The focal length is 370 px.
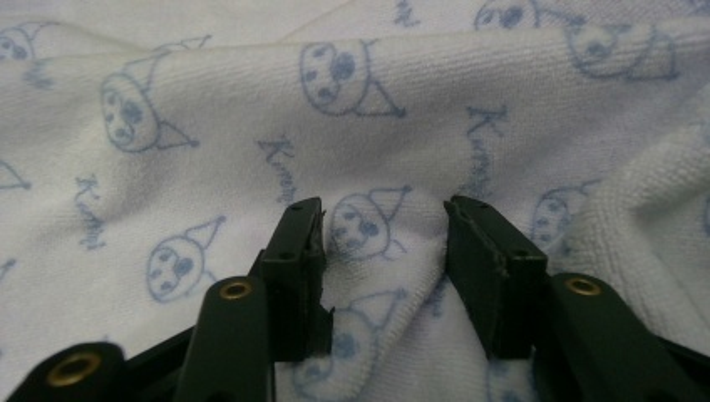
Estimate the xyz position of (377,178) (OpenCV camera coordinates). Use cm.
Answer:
(0.7, -0.7, 11.5)

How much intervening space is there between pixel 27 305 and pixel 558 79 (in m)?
0.172

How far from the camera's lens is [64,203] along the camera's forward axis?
0.427 ft

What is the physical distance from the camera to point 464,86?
3.69 inches

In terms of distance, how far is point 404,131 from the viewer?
0.104m

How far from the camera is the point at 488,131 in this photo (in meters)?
0.100

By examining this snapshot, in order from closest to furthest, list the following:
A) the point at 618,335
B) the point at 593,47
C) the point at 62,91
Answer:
1. the point at 618,335
2. the point at 593,47
3. the point at 62,91

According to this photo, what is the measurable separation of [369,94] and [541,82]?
0.145ft

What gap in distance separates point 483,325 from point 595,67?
69 mm

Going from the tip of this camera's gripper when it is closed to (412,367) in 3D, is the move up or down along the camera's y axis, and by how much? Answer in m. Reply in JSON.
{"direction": "down", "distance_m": 0.035}

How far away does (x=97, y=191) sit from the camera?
12.7cm

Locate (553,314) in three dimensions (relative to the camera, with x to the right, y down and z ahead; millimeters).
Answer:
(38, 22, 69)

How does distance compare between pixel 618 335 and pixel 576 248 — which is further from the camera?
pixel 576 248

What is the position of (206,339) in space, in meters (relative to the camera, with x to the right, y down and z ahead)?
(-0.024, 0.023, 0.060)

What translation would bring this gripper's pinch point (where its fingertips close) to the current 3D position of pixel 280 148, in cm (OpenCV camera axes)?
(-3.2, -2.3, 0.1)

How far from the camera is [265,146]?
11.4cm

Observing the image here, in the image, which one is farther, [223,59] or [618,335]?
[223,59]

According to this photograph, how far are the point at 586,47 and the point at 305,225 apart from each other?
8.3cm

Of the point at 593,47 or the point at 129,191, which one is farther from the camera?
the point at 129,191

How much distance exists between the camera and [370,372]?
8.7 centimetres

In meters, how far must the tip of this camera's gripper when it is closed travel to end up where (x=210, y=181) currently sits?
0.061

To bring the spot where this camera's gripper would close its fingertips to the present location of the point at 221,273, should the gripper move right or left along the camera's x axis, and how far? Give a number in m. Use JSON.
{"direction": "left", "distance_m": 0.049}

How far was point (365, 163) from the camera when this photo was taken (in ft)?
0.371

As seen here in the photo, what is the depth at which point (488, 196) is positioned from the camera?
0.111 meters

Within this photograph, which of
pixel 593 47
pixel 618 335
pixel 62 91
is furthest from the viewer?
pixel 62 91

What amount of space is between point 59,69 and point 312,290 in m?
0.121

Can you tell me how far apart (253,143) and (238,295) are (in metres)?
0.057
